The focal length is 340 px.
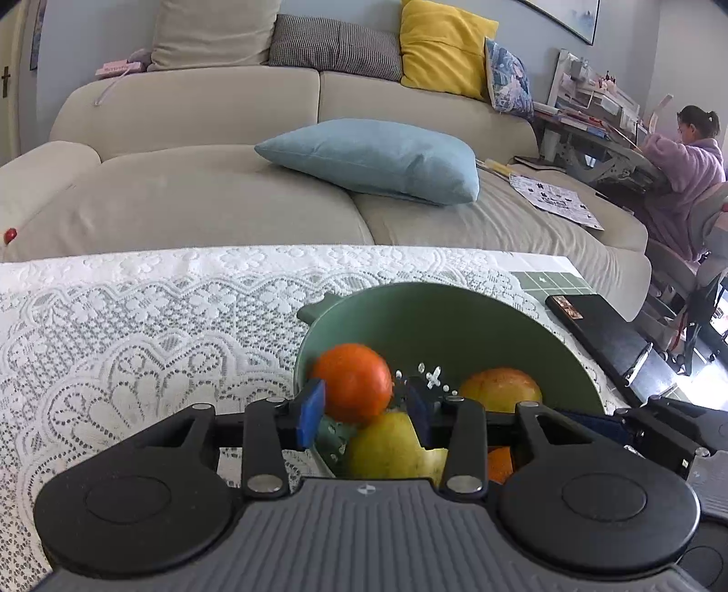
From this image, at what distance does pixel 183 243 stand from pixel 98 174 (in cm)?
49.7

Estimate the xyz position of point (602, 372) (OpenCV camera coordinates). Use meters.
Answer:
(0.280, 0.081, 0.326)

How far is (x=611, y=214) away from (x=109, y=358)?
1.270 m

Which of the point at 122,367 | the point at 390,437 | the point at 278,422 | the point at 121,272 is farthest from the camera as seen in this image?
the point at 121,272

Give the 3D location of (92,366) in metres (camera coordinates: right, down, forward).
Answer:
(-0.239, 0.055, 0.222)

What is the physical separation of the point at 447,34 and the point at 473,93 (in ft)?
0.894

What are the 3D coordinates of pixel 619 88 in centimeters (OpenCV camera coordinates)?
(145.3, -123.5, 122.7)

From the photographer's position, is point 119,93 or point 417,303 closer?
point 417,303

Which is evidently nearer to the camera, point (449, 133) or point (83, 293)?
point (83, 293)

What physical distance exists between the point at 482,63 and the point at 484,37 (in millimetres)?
129

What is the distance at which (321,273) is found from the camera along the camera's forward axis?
1.292 feet

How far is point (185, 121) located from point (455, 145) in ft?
2.682

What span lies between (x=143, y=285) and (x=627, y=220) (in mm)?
1269

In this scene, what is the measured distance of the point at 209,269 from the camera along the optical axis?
36.6 centimetres

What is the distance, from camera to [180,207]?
481mm

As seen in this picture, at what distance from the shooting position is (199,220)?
0.462 meters

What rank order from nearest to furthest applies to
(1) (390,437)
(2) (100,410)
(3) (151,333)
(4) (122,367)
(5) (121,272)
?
(1) (390,437) → (2) (100,410) → (4) (122,367) → (3) (151,333) → (5) (121,272)

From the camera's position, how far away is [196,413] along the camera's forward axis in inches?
3.44

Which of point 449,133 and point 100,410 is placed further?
point 449,133

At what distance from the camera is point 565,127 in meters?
1.146

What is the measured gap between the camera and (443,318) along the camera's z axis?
0.261m

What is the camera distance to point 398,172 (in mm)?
598

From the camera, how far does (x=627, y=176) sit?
1040 millimetres
